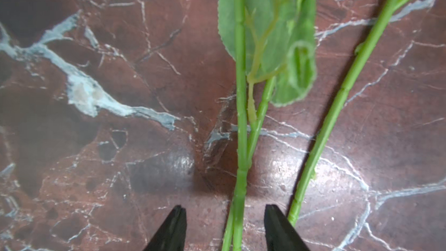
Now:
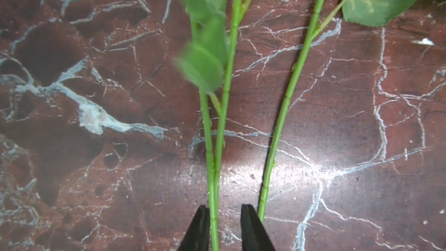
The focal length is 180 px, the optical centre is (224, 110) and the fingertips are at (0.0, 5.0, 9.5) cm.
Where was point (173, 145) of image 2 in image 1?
[186, 139]
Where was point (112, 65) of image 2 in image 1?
[113, 26]
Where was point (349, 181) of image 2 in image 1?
[407, 205]
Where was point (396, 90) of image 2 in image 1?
out of view
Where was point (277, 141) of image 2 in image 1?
[321, 147]
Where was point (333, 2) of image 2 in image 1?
out of view
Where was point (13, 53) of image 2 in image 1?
out of view
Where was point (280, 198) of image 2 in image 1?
[315, 217]
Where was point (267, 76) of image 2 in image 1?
[321, 59]
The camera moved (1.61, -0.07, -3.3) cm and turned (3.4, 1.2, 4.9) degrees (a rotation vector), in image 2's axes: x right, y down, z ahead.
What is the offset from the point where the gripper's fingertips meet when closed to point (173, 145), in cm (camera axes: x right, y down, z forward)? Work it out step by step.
Match in image 1: (186, 139)
Lens distortion: small
Without the rotation = (186, 139) rotated by (-3.4, -1.2, -4.9) degrees = (185, 154)
Disparity in x = 185 - 173 = 12 px
Pixels from centre = 185 - 224 = -39 px
Depth = (focal length * move right - pixels from centre * move ahead) / disparity = (180 * 1.61 - (-39) * (-3.3)) / 12 = (289.8 - 128.7) / 12 = 161.1 / 12 = 13.4 cm
Right of the camera = (x - centre x) * depth / focal length = (173 - 224) * 13.4 / 180 = -3.8 cm
Down from the camera = (y - centre y) * depth / focal length = (145 - 110) * 13.4 / 180 = 2.6 cm
Offset = (right, down, depth) - fingertips = (-3.8, 2.6, 13.4) - (0.0, 5.0, 9.5) = (-3.8, -2.4, 3.9) cm
If I closed now, would that point be between the fingertips? no
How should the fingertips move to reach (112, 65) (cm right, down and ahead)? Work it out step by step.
Match in image 1: (113, 26)
Lens distortion: small
Without the rotation = (113, 26) rotated by (-3.4, -1.2, -4.9) degrees = (104, 47)
Disparity in y = 47 - 65 = -18 px
Pixels from centre = 47 - 110 = -63 px
Depth = (focal length * move down - pixels from centre * move ahead) / disparity = (180 * (-0.07) - (-63) * (-3.3)) / (-18) = (-12.6 - 207.9) / (-18) = -220.5 / (-18) = 12.2 cm
Right of the camera: about -7.6 cm
Down from the camera: about -2.9 cm
Offset = (right, down, depth) - fingertips = (-7.6, -2.9, 12.2) - (0.0, 5.0, 9.5) = (-7.6, -7.9, 2.7) cm
If I closed now, would that point be between the fingertips? no
